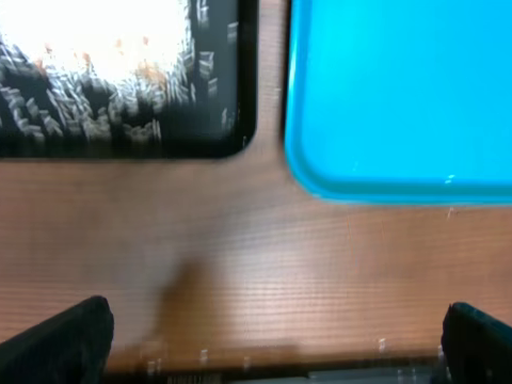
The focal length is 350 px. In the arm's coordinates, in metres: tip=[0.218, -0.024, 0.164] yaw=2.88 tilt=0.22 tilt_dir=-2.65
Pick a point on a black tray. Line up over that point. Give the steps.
Black tray: at (194, 137)
Spot straight below the gripper: (240, 167)
Gap right in the picture ≈ -0.032 m
Gap up in the picture ≈ 0.024 m
Picture right, in the arm's axes = (cos(yaw), sin(yaw)) = (cos(2.88), sin(2.88)) = (-0.966, 0.259)
Picture up, in the arm's axes = (-sin(yaw), cos(yaw)) = (-0.259, -0.966)
Move = gap right × picture right + gap up × picture up = -0.032 × (-0.966, 0.259) + 0.024 × (-0.259, -0.966) = (0.025, -0.031) m
New position = tip + move = (0.218, -0.024) + (0.025, -0.031) = (0.243, -0.055) m
Distance to move = √(0.025² + (-0.031)²) = 0.040 m
Lined up to begin with (within 0.02 m)? 0.040 ≥ 0.02, so no
